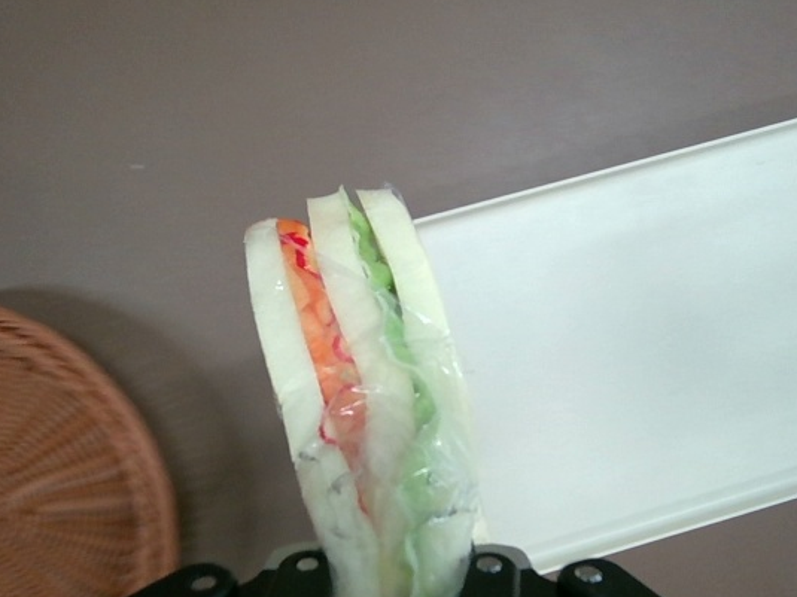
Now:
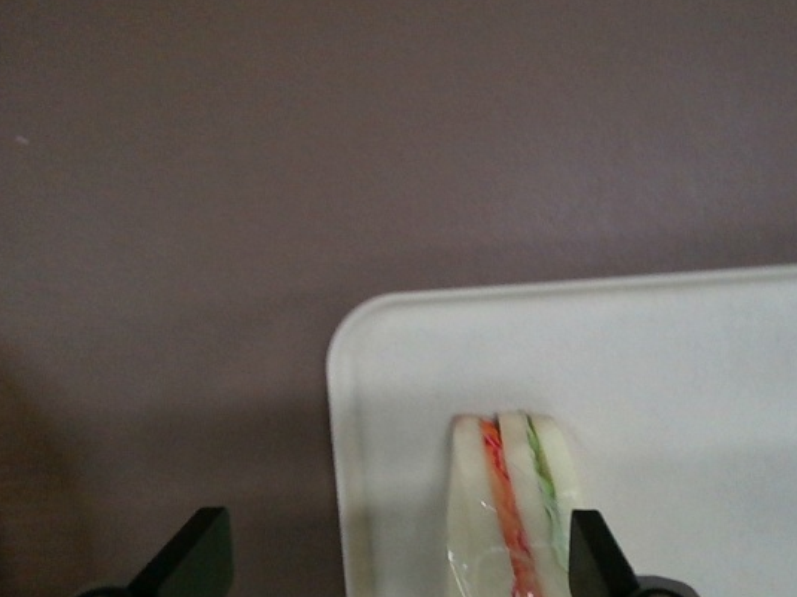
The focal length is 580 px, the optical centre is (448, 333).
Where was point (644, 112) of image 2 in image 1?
[549, 73]
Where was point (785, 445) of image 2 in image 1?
[680, 271]
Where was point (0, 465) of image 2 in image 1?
[167, 392]
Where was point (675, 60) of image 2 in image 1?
[562, 36]
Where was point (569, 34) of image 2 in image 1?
[492, 31]
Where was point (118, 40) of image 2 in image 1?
[191, 87]
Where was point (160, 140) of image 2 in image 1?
[233, 149]
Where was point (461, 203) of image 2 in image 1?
[443, 154]
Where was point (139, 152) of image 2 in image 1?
[221, 160]
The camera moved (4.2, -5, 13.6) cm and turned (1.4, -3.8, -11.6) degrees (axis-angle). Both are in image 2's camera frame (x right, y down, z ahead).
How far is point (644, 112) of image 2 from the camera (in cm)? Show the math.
In image 1: (549, 73)
Lens distortion: small
Without the rotation = (549, 73) rotated by (-1.4, 3.8, 11.6) degrees = (637, 115)
Parallax in x = 637 - 644 = -7 px, too small to triangulate
Depth by eye ≈ 26.4 cm
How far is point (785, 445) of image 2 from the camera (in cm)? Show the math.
In image 1: (680, 271)
Lens distortion: small
Without the rotation = (680, 271) rotated by (-1.4, 3.8, 11.6) degrees = (732, 337)
Parallax in y = 337 - 445 = -108 px
Pixels from centre = 337 - 333 = 4 px
Depth = (focal length * move down - pixels from centre * move ahead) / parallax = (580 * (-5) - 4 * 13.6) / (-108) = (-2900 - 54.4) / (-108) = -2954.4 / (-108) = 27.4 cm
